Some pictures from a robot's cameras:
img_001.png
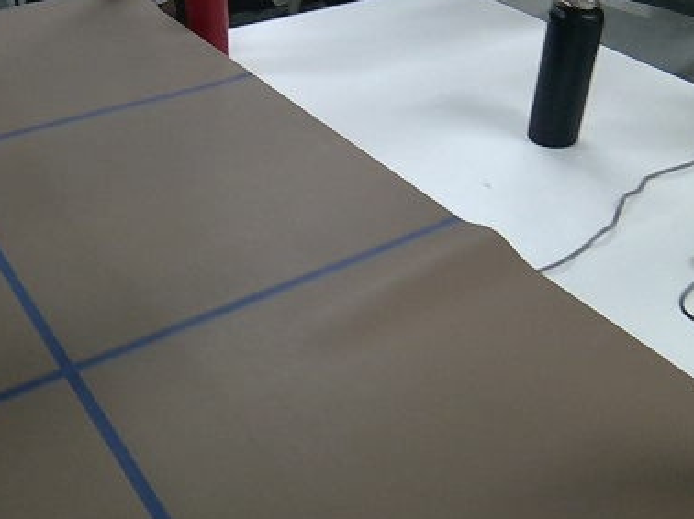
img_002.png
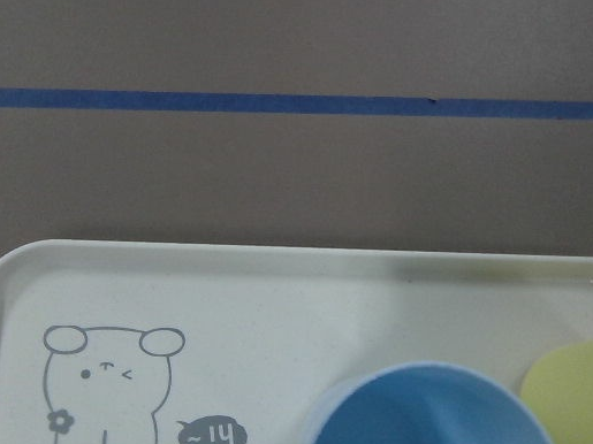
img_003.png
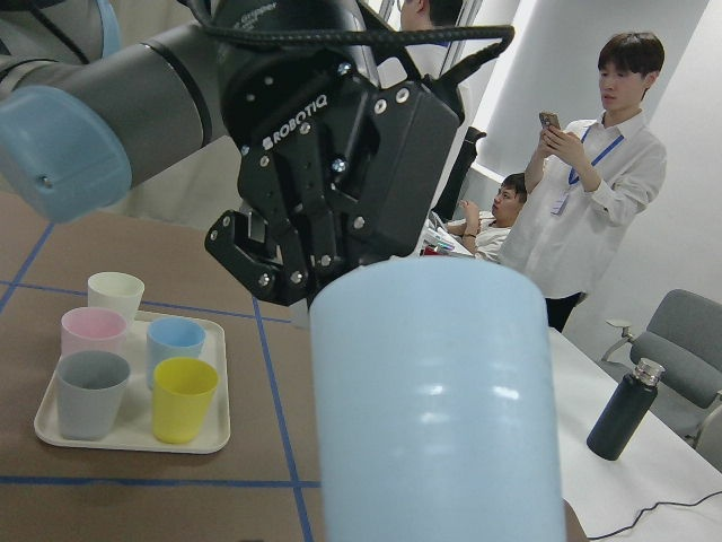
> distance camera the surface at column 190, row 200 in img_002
~24.7 centimetres
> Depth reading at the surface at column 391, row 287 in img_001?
~74.0 centimetres
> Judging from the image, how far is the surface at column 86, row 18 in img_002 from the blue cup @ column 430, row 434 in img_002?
~24.8 centimetres
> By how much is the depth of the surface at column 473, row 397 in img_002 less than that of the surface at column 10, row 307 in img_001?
50.9 centimetres
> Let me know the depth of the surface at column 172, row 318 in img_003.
~72.8 centimetres
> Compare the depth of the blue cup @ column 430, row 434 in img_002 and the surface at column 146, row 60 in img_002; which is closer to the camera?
the blue cup @ column 430, row 434 in img_002
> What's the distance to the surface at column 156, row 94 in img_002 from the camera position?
~25.6 centimetres
